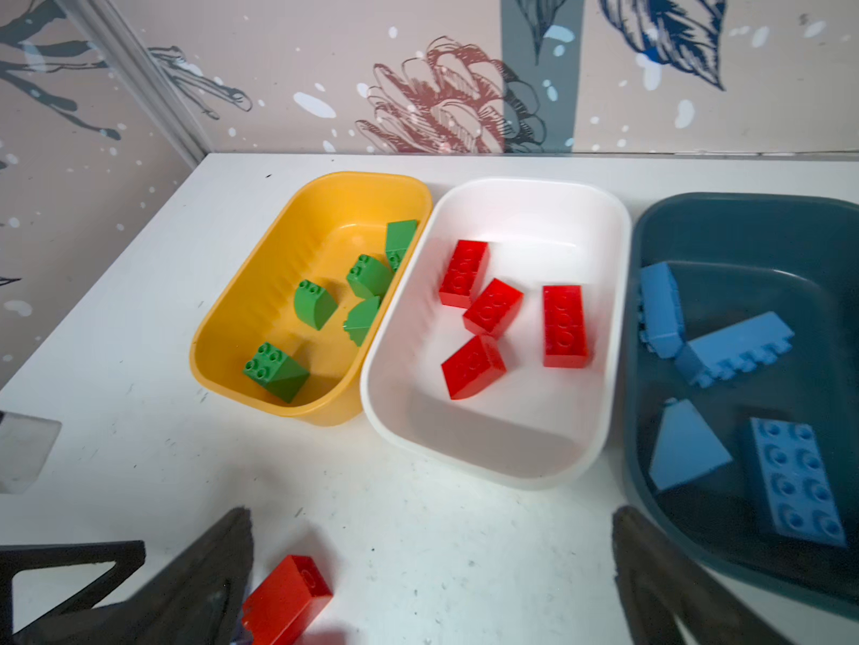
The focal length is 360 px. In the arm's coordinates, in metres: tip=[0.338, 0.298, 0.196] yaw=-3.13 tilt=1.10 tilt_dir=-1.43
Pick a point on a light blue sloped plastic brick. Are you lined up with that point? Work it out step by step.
Light blue sloped plastic brick: pixel (690, 453)
Where the gripper would land if it went straight down: (493, 564)
Error right in the picture ≈ 0.128 m
Error up in the picture ≈ 0.050 m
Picture right, in the arm's axes = (cos(yaw), sin(yaw)) = (cos(-3.13), sin(-3.13)) = (-1.000, -0.012)
Picture up, in the arm's axes = (-sin(yaw), cos(yaw)) = (0.012, -1.000)
Move = error right × picture right + error up × picture up = 0.128 × (-1.000, -0.012) + 0.050 × (0.012, -1.000) = (-0.127, -0.052) m
New position = tip + move = (0.338, 0.298) + (-0.127, -0.052) = (0.211, 0.246) m
Length of the move = √((-0.127)² + (-0.052)²) = 0.137 m
Lined up (within 0.02 m)? 0.137 ≥ 0.02, so no
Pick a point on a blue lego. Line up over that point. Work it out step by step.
Blue lego: pixel (797, 511)
Where the gripper would land if it went straight down: (493, 564)
Error right in the picture ≈ 0.175 m
Error up in the picture ≈ 0.019 m
Picture right, in the arm's axes = (cos(yaw), sin(yaw)) = (cos(-3.13), sin(-3.13)) = (-1.000, -0.012)
Picture up, in the arm's axes = (-sin(yaw), cos(yaw)) = (0.012, -1.000)
Move = error right × picture right + error up × picture up = 0.175 × (-1.000, -0.012) + 0.019 × (0.012, -1.000) = (-0.175, -0.021) m
New position = tip + move = (0.338, 0.298) + (-0.175, -0.021) = (0.163, 0.277) m
Length of the move = √((-0.175)² + (-0.021)²) = 0.176 m
Lined up to begin with (within 0.02 m)? 0.176 ≥ 0.02, so no
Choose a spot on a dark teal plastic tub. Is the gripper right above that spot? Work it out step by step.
Dark teal plastic tub: pixel (812, 258)
Where the gripper would land if it went straight down: (493, 564)
Error right in the picture ≈ 0.265 m
Error up in the picture ≈ 0.179 m
Picture right, in the arm's axes = (cos(yaw), sin(yaw)) = (cos(-3.13), sin(-3.13)) = (-1.000, -0.012)
Picture up, in the arm's axes = (-sin(yaw), cos(yaw)) = (0.012, -1.000)
Move = error right × picture right + error up × picture up = 0.265 × (-1.000, -0.012) + 0.179 × (0.012, -1.000) = (-0.263, -0.182) m
New position = tip + move = (0.338, 0.298) + (-0.263, -0.182) = (0.075, 0.116) m
Length of the move = √((-0.263)² + (-0.182)²) = 0.320 m
Lined up (within 0.02 m)? 0.320 ≥ 0.02, so no
